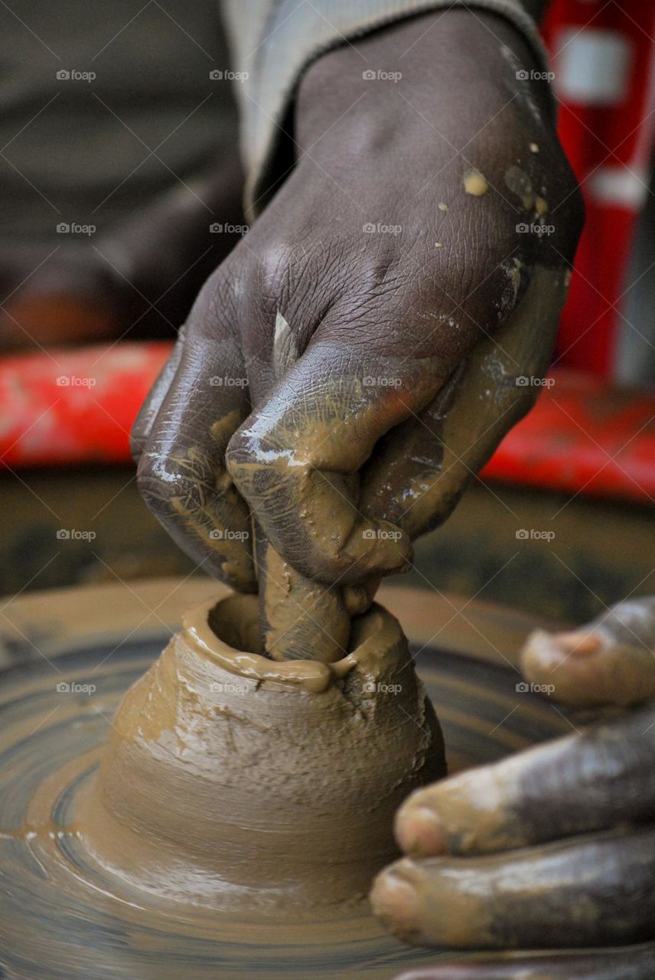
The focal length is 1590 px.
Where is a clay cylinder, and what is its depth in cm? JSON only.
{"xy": [262, 766], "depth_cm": 40.3}
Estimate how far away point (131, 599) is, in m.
0.547
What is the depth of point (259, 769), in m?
0.403
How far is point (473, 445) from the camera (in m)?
0.423
